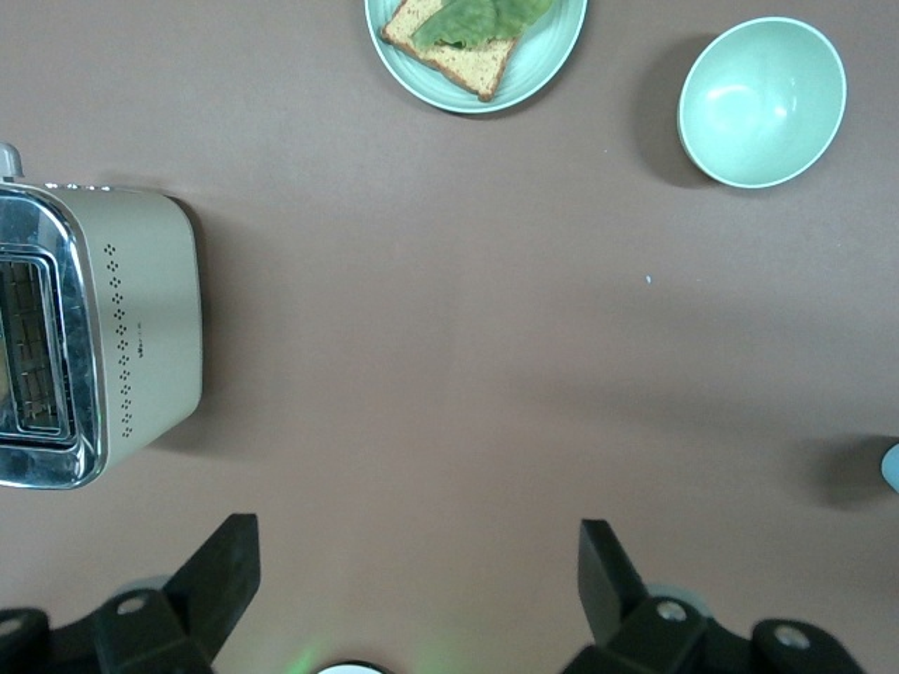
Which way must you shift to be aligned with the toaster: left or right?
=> left
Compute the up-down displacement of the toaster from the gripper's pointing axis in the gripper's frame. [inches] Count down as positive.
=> -2
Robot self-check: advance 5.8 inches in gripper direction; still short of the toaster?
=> yes
